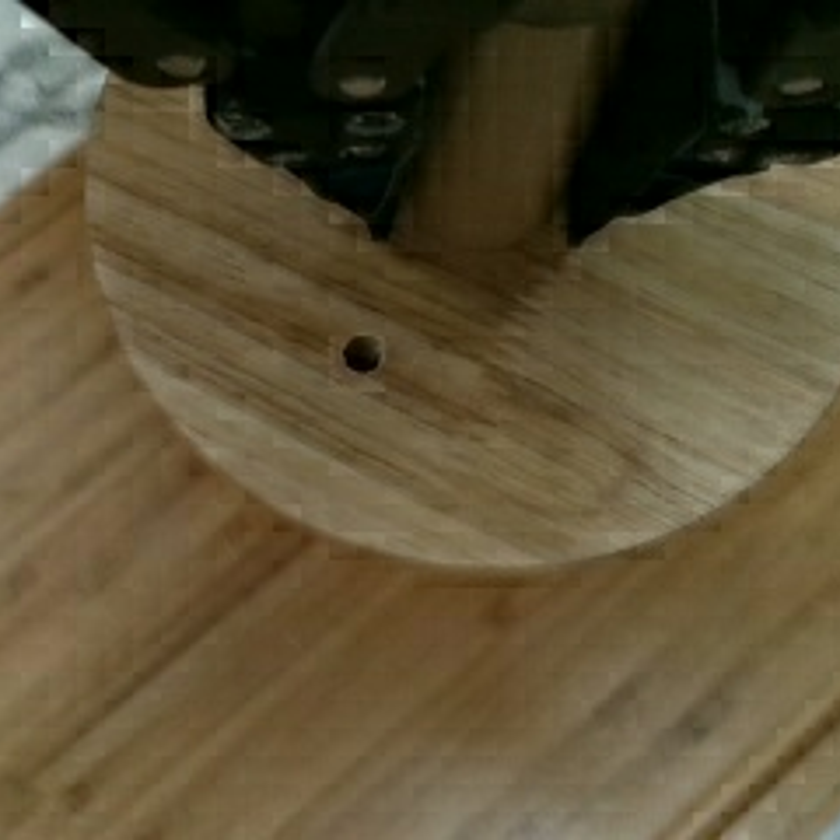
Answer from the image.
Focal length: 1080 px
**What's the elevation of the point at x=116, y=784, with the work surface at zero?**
0.017 meters

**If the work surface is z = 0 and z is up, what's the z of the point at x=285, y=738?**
0.017 meters

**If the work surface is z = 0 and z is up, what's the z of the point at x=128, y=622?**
0.018 meters

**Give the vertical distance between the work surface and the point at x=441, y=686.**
0.016 meters

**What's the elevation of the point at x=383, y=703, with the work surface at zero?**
0.017 meters

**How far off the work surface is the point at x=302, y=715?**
0.017 meters

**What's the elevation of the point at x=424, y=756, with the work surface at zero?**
0.016 meters

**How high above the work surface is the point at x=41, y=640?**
0.017 meters

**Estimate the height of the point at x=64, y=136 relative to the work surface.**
0.000 meters

